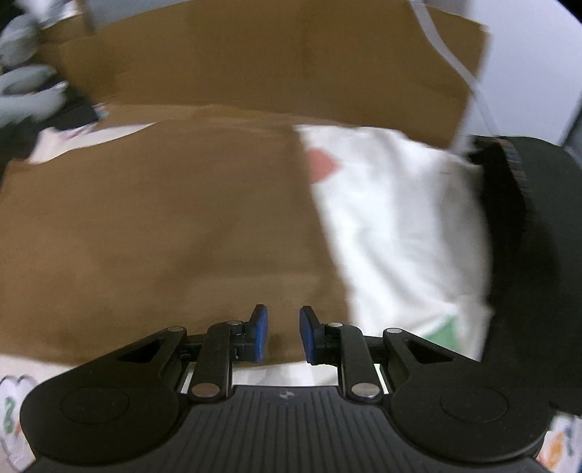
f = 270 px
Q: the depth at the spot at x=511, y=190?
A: 174 mm
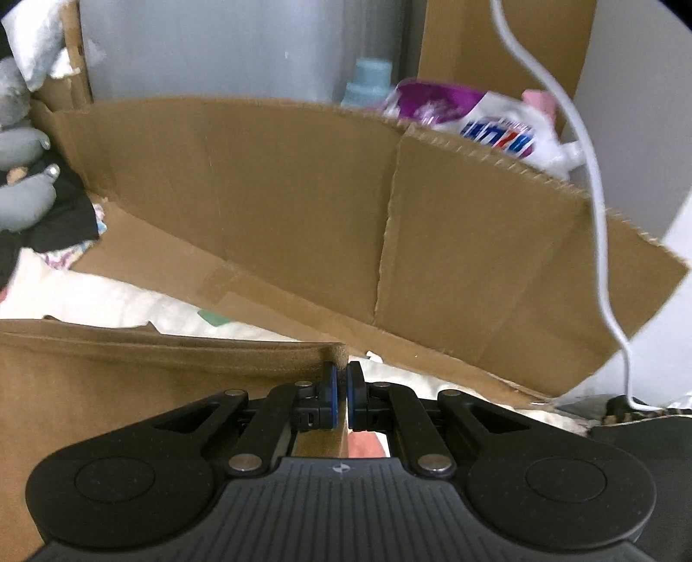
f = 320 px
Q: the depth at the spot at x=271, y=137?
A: 251 mm
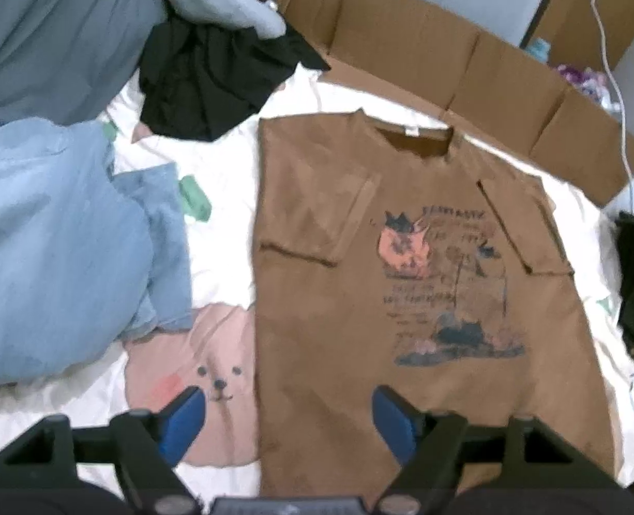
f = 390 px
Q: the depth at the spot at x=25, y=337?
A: 258 mm
